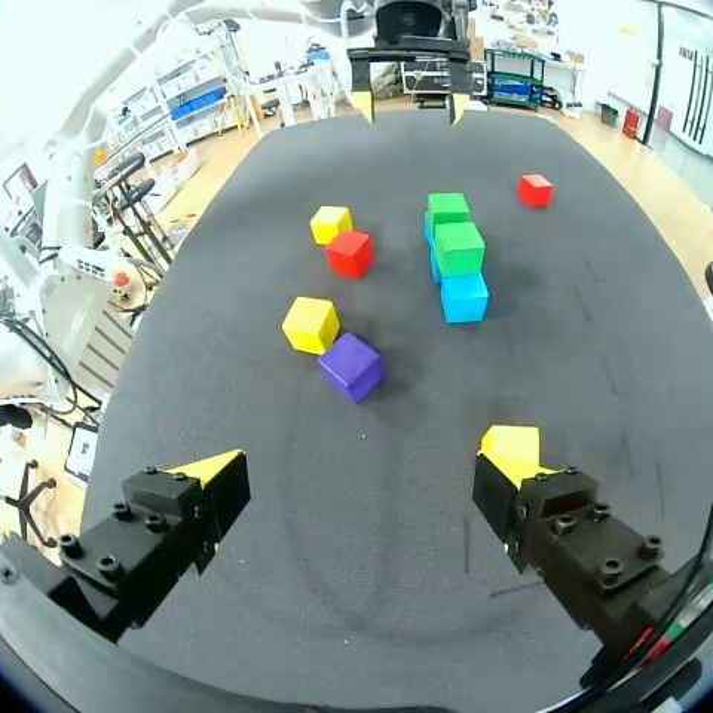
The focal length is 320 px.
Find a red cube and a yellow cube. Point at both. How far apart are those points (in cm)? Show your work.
Red cube: pixel (351, 251), depth: about 25.7 cm
Yellow cube: pixel (311, 326), depth: about 21.7 cm
Difference in the image plane: about 7.0 cm
Depth difference = 25.7 - 21.7 = 4.0 cm
Straight-line distance = sqrt(difference in the image plane^2 + depth difference^2) = sqrt(7.0^2 + 4.0^2) = 8.1 cm
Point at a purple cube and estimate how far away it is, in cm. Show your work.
Location: (351, 363)
Edges: (333, 384), (370, 347)
Apparent span = sqrt((370 - 333)^2 + (384 - 347)^2) = 52 px
True span: about 3.3 cm
Depth = focal length * true span / apparent span = 320 * 3.3 / 52 = 20.3 cm
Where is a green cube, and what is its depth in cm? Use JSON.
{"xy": [459, 245], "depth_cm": 20.4}
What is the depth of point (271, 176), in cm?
43.5
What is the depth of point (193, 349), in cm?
26.1
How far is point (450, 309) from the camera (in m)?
0.23
